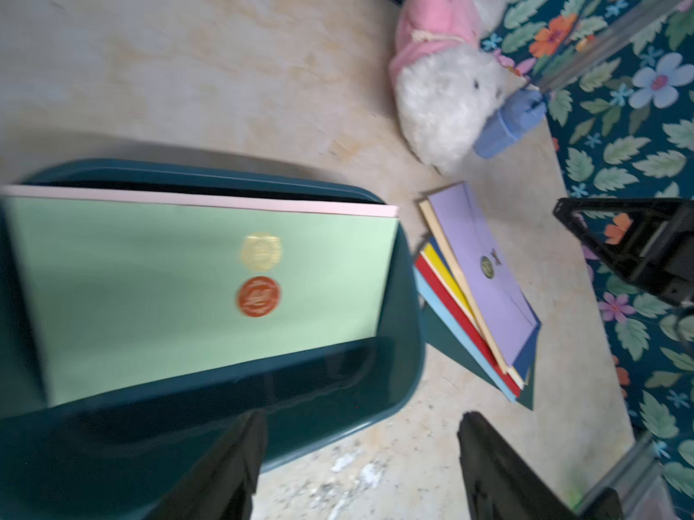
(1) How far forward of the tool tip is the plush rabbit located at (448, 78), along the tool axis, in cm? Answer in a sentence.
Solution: Along the gripper's pointing direction, the plush rabbit located at (448, 78) lies ahead of the fingertips by 28 cm.
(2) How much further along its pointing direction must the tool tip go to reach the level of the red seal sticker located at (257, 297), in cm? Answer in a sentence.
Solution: The gripper's remaining advance to be level with the red seal sticker located at (257, 297) is 10 cm.
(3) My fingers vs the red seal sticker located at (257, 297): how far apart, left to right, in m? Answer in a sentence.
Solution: The lateral move that lines the hand up with the red seal sticker located at (257, 297) is 0.07 m left.
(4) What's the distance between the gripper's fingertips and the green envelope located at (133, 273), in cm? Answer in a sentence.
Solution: From the fingertips, the distance to the green envelope located at (133, 273) comes to 14 cm.
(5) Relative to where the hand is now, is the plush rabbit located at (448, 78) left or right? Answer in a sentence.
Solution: Relative to my fingers, the plush rabbit located at (448, 78) is on my right.
